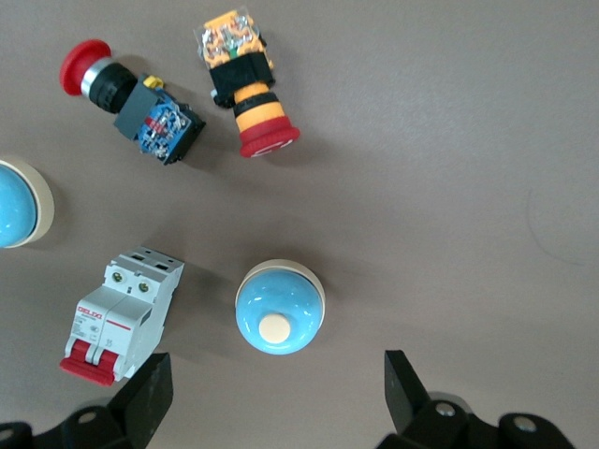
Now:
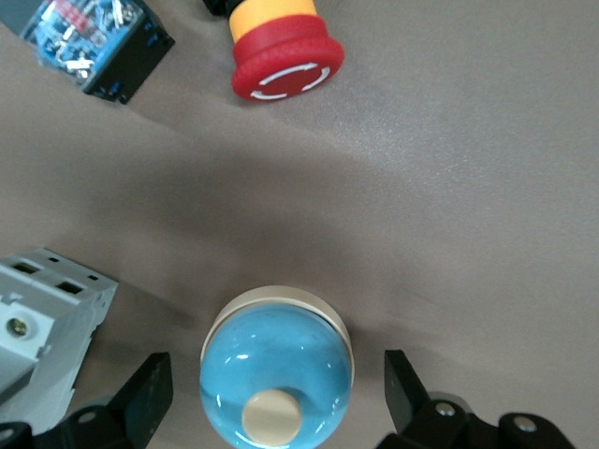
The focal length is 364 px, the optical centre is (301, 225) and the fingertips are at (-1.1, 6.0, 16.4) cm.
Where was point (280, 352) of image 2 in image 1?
[278, 294]
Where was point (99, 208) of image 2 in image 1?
[171, 219]
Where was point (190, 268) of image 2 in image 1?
[225, 252]
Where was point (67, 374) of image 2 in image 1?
[162, 316]
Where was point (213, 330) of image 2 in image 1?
[241, 286]
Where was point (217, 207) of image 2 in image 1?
[238, 215]
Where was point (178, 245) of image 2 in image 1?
[216, 238]
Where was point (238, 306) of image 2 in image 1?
[254, 272]
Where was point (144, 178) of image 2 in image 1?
[194, 201]
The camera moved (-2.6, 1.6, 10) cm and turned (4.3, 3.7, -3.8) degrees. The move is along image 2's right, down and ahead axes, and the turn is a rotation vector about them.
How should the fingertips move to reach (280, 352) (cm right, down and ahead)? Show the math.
In image 1: (278, 294)
Lens distortion: small
With the camera's turn undone = (278, 294) rotated by (-4.3, -3.7, 3.8) degrees = (248, 321)
Shift in x = 248 - 280 = -32 px
Pixels from centre = 248 - 301 = -53 px
Depth = (focal length * move right - pixels from centre * move ahead) / shift = (364 * (-2.6) - (-53) * 10) / (-32) = (-946.4 - (-530)) / (-32) = -416.4 / (-32) = 13.0 cm
Right of the camera = (x - centre x) * depth / focal length = (280 - 301) * 13.0 / 364 = -0.8 cm
Down from the camera = (y - centre y) * depth / focal length = (352 - 225) * 13.0 / 364 = 4.5 cm
From the fingertips = (right, down, depth) - fingertips = (-0.8, 4.5, 13.0) - (-1.1, 6.0, 16.4) = (0.3, -1.5, -3.4) cm
Between the fingers? no
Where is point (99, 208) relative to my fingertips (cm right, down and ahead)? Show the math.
In image 1: (171, 219)
Lens distortion: small
With the camera's turn undone = (171, 219) rotated by (-4.3, -3.7, 3.8) degrees = (144, 237)
Shift in x = 144 - 99 = 45 px
Pixels from centre = 144 - 301 = -157 px
Depth = (focal length * move right - pixels from centre * move ahead) / shift = (364 * (-2.6) - (-157) * 10) / 45 = (-946.4 - (-1570)) / 45 = 623.6 / 45 = 13.9 cm
Right of the camera = (x - centre x) * depth / focal length = (99 - 301) * 13.9 / 364 = -7.7 cm
Down from the camera = (y - centre y) * depth / focal length = (208 - 225) * 13.9 / 364 = -0.6 cm
From the fingertips = (right, down, depth) - fingertips = (-7.7, -0.6, 13.9) - (-1.1, 6.0, 16.4) = (-6.6, -6.6, -2.5) cm
Between the fingers? no
